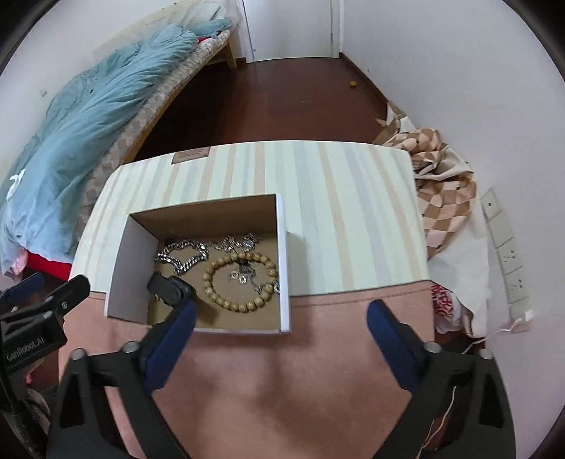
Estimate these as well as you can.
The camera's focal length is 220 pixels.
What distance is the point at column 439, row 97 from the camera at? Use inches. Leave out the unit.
21.7
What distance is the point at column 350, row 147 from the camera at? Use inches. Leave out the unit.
12.3
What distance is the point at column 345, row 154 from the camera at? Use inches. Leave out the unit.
12.0
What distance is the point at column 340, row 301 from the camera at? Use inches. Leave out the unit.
8.4
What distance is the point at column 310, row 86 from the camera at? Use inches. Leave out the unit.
49.3
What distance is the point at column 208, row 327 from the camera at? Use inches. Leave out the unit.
8.3
